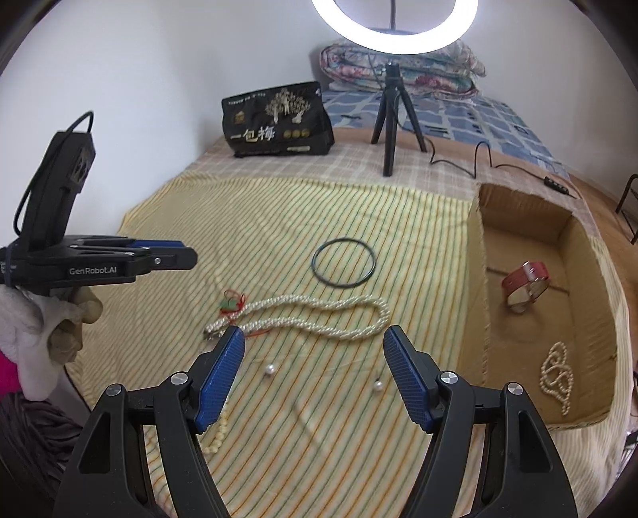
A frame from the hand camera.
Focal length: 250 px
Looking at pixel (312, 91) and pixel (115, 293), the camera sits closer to pixel (115, 293).
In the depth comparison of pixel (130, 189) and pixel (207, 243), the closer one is pixel (207, 243).
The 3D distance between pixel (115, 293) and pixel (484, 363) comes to 46.3 cm.
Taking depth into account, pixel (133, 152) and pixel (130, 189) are 8.6 cm apart.
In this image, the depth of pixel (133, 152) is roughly 39.1 cm.
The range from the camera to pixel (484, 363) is 11.8 cm.
